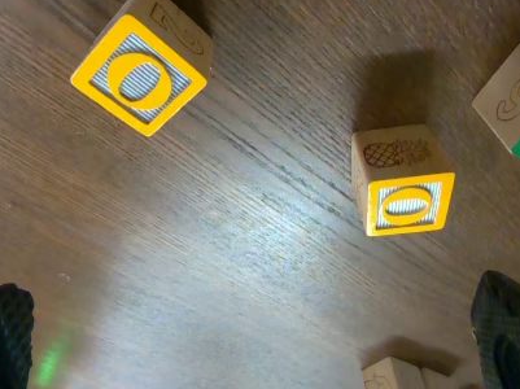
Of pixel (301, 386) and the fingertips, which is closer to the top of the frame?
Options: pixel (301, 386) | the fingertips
the fingertips
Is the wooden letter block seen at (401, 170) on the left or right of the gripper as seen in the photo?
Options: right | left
right
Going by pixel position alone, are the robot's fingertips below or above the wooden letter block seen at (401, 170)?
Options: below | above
below
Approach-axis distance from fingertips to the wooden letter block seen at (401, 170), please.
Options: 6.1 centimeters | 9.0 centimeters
6.1 centimeters
